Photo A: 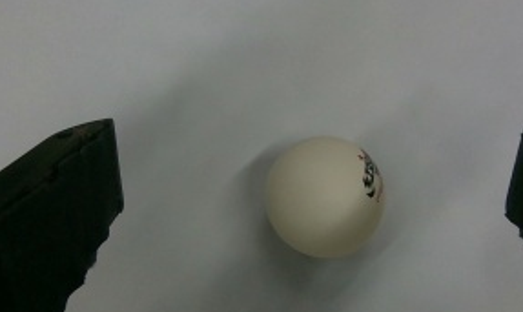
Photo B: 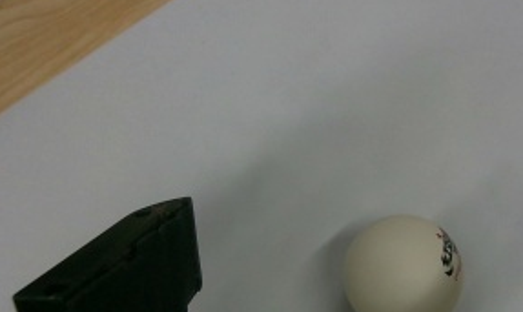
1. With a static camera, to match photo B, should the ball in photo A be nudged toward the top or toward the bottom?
toward the bottom
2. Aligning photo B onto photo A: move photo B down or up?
up
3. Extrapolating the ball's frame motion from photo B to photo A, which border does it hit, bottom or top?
top
